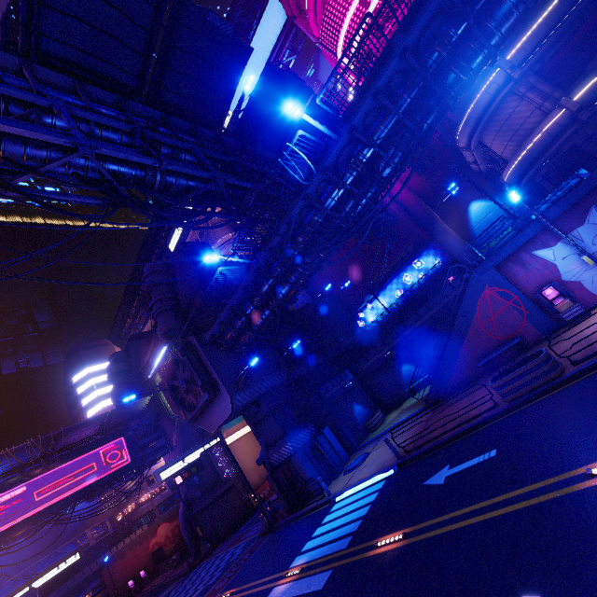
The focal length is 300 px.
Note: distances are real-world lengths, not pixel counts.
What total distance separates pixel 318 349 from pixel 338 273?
1152 cm

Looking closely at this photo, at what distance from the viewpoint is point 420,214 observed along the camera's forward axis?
103 ft

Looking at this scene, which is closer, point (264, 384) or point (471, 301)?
point (471, 301)

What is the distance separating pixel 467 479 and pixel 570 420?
3.23m

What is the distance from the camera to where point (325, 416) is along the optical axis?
2409 cm

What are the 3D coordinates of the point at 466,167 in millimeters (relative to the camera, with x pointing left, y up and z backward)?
(-18006, 14016, -31922)

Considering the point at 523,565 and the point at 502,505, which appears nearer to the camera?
the point at 523,565

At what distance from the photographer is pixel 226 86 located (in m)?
15.3

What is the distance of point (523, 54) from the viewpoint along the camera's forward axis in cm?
1800

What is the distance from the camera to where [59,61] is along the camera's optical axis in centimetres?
1077

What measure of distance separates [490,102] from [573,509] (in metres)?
23.4

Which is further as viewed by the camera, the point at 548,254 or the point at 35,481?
the point at 35,481

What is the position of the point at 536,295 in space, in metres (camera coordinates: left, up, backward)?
(-11.71, 0.16, -14.67)

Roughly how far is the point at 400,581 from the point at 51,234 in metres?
99.1

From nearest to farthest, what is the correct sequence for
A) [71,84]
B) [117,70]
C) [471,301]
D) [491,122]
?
[71,84] < [117,70] < [471,301] < [491,122]

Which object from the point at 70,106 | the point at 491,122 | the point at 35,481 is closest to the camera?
the point at 70,106

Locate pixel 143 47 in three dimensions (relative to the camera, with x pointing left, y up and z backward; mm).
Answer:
(6284, 10172, -12078)

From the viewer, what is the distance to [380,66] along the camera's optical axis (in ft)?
37.6

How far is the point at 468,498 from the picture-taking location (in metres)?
8.06

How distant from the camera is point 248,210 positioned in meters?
17.1

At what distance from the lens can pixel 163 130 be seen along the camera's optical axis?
528 inches

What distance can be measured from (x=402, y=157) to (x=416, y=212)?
1984cm

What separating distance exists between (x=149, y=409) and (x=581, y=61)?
153 ft
